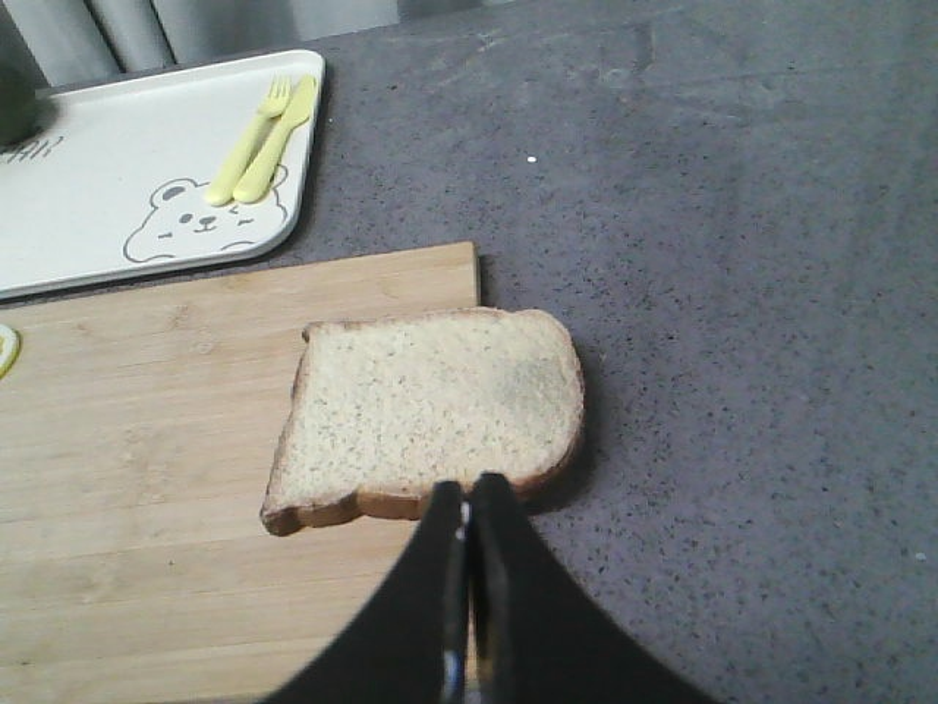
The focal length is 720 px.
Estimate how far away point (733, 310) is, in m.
0.373
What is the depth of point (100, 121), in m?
0.634
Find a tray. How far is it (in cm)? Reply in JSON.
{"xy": [103, 204], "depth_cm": 54.4}
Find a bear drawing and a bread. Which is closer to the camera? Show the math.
Bear drawing: at (181, 228), depth ≈ 50.6 cm
Bread: at (412, 402), depth ≈ 32.6 cm
Comparison: 32.6 < 50.6
Closer to the camera: bread
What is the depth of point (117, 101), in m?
0.654
